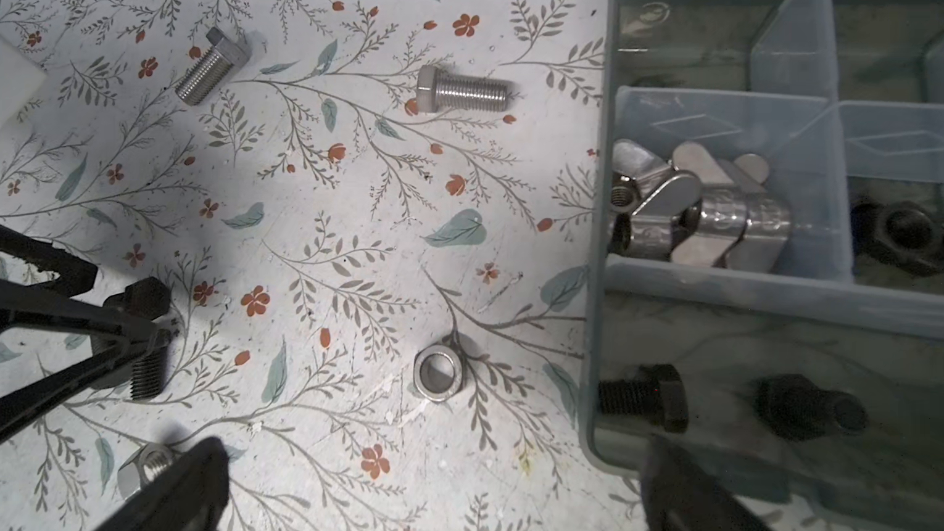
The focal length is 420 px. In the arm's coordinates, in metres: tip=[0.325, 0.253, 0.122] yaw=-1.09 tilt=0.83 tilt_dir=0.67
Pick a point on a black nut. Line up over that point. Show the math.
Black nut: pixel (907, 242)
Spot straight below the gripper: (476, 420)
Offset right in the picture ≈ 0.175 m
Offset up in the picture ≈ 0.063 m
Picture right, in the arm's axes = (cos(yaw), sin(yaw)) = (cos(-1.09), sin(-1.09)) = (0.462, -0.887)
Picture up, in the arm's axes = (-sin(yaw), cos(yaw)) = (0.887, 0.462)
Move = offset right × picture right + offset up × picture up = 0.175 × (0.462, -0.887) + 0.063 × (0.887, 0.462) = (0.137, -0.126) m
Target = tip + move = (0.325, 0.253) + (0.137, -0.126) = (0.462, 0.127) m
Length of the move = √(0.137² + (-0.126)²) = 0.186 m
Lined up before moving (within 0.02 m)? 0.186 ≥ 0.02, so no
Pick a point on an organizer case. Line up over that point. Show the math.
Organizer case: pixel (596, 311)
Spot straight below the gripper: (476, 420)
Offset right in the picture ≈ 0.051 m
Offset up in the picture ≈ 0.039 m
Picture right, in the arm's axes = (cos(yaw), sin(yaw)) = (cos(-1.09), sin(-1.09)) = (0.462, -0.887)
Picture up, in the arm's axes = (-sin(yaw), cos(yaw)) = (0.887, 0.462)
Move = offset right × picture right + offset up × picture up = 0.051 × (0.462, -0.887) + 0.039 × (0.887, 0.462) = (0.058, -0.027) m
Target = tip + move = (0.325, 0.253) + (0.058, -0.027) = (0.383, 0.226) m
Length of the move = √(0.058² + (-0.027)²) = 0.064 m
Lined up before moving (within 0.02 m)? 0.064 ≥ 0.02, so no
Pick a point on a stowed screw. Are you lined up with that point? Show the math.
Stowed screw: pixel (641, 399)
Spot straight below the gripper: (476, 420)
Offset right in the picture ≈ 0.069 m
Offset up in the picture ≈ 0.009 m
Picture right, in the arm's axes = (cos(yaw), sin(yaw)) = (cos(-1.09), sin(-1.09)) = (0.462, -0.887)
Picture up, in the arm's axes = (-sin(yaw), cos(yaw)) = (0.887, 0.462)
Move = offset right × picture right + offset up × picture up = 0.069 × (0.462, -0.887) + 0.009 × (0.887, 0.462) = (0.040, -0.057) m
Target = tip + move = (0.325, 0.253) + (0.040, -0.057) = (0.365, 0.196) m
Length of the move = √(0.040² + (-0.057)²) = 0.070 m
Lined up (within 0.02 m)? 0.070 ≥ 0.02, so no
